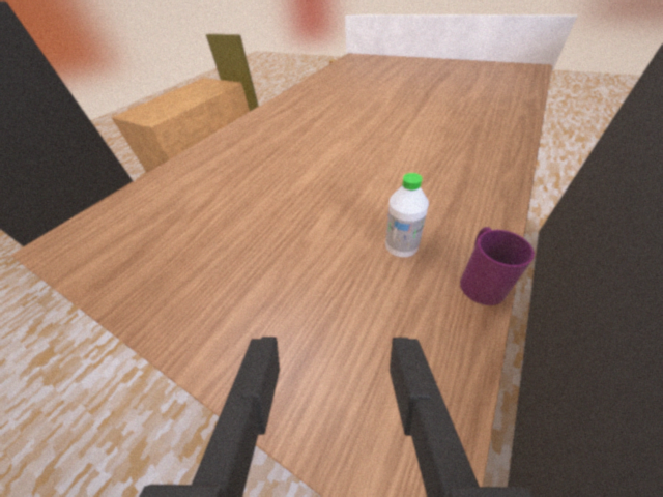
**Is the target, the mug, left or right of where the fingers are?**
right

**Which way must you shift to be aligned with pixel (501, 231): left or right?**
right

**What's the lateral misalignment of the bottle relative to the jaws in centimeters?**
12.0 cm to the right

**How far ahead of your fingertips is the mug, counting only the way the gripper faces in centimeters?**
24.5 cm

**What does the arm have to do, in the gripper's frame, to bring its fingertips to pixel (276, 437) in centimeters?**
7.3 cm to the left, 24.6 cm down, 12.1 cm forward

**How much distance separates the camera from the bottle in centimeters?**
46.1 cm

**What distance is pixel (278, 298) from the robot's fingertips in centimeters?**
35.9 cm

